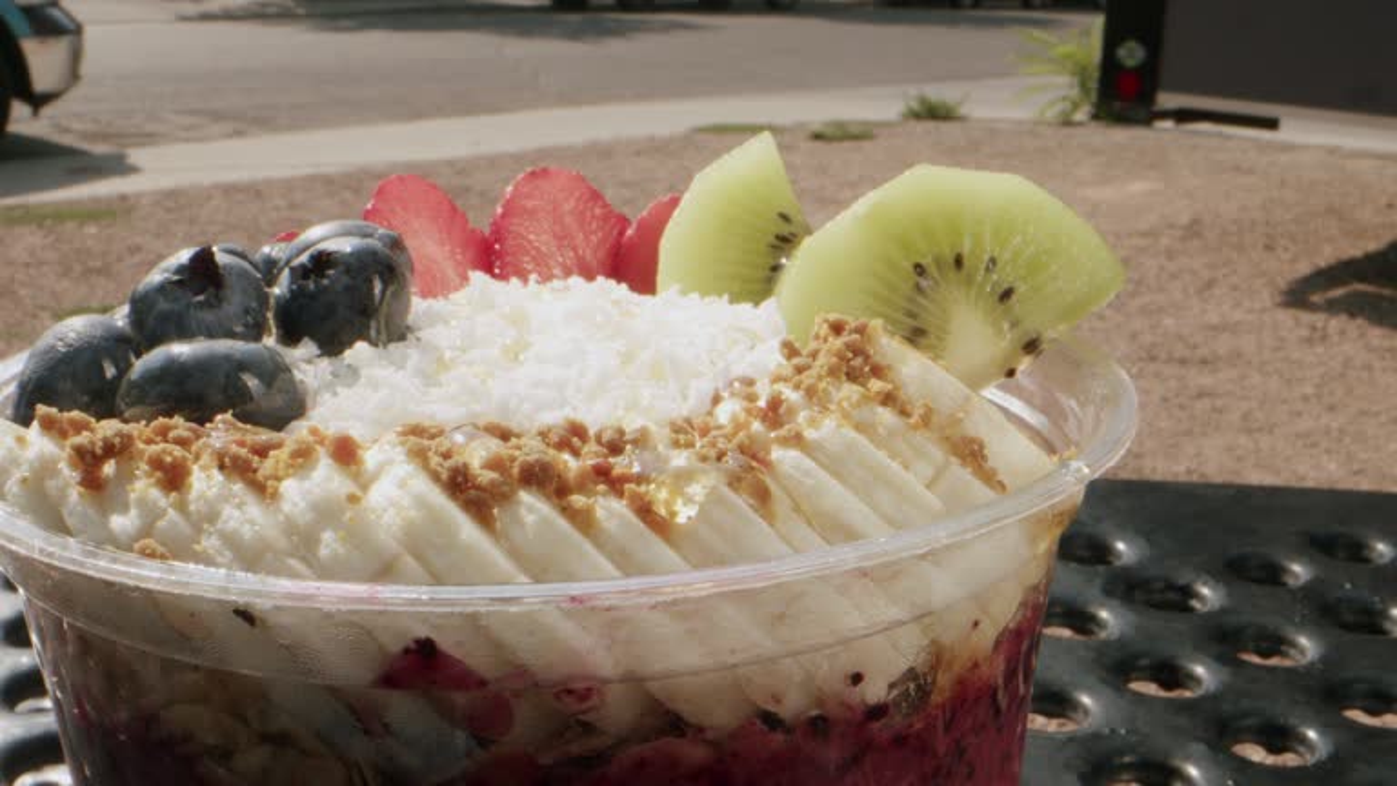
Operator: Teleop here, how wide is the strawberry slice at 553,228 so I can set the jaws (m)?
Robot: 0.019 meters
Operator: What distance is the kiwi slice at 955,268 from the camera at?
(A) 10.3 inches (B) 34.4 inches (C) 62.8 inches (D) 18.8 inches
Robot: A
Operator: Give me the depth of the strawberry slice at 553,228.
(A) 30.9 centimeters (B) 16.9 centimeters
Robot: A
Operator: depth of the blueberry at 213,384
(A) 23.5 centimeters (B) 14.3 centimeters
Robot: A
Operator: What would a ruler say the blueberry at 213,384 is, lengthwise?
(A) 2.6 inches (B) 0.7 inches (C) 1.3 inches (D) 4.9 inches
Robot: B
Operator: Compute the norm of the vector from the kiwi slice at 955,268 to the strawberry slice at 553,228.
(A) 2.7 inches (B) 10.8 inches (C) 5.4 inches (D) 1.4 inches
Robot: A
